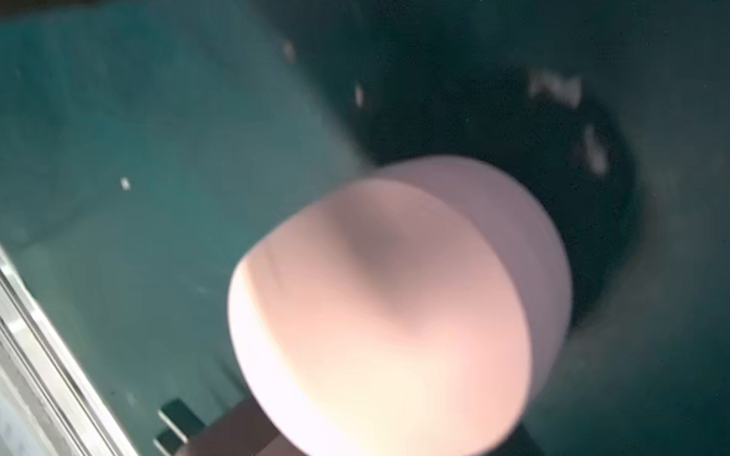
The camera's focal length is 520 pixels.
Q: closest to cam between the spot at (649, 396) and the spot at (360, 109)? Format: JSON
A: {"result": "spot at (649, 396)"}
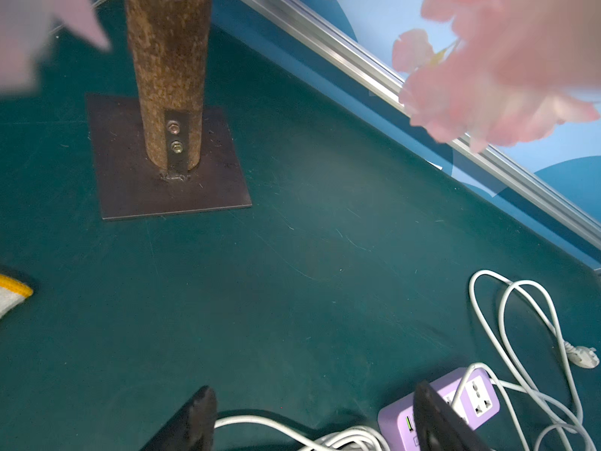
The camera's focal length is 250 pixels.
Q: closest to cam between the spot at (315, 120) and the spot at (95, 237)? Format: JSON
A: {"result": "spot at (95, 237)"}
